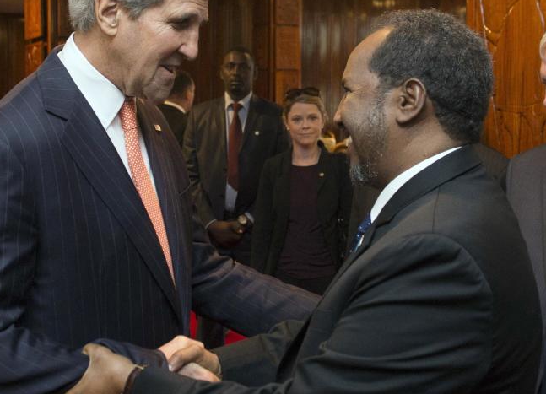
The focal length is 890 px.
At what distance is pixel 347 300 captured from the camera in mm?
1447

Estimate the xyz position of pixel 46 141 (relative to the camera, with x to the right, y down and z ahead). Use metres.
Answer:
(-0.42, -0.10, 1.67)

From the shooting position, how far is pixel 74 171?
5.56 ft

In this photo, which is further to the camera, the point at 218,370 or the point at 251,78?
the point at 251,78

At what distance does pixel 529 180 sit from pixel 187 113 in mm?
4446

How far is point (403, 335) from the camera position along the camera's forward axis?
1330 millimetres

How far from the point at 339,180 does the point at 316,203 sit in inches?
7.0

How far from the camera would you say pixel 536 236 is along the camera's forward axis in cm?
229

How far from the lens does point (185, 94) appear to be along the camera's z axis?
636 cm

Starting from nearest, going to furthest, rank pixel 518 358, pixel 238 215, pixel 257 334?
pixel 518 358 < pixel 257 334 < pixel 238 215

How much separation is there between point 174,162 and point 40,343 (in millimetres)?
612

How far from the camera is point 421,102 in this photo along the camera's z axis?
1505 mm

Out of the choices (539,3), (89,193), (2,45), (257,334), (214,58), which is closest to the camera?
(89,193)

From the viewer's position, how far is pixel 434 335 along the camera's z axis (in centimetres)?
133

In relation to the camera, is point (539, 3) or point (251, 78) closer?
point (539, 3)

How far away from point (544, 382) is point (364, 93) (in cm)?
97

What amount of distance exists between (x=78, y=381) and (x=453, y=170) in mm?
762

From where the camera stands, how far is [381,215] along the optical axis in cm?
152

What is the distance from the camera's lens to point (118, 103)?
1842mm

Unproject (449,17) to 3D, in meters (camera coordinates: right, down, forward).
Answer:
(0.32, -0.32, 1.57)

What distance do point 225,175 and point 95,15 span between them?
3.82 m

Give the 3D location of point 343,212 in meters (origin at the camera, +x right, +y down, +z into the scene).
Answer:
(0.38, 0.08, 4.73)

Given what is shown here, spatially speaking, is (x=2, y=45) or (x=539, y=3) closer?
(x=539, y=3)
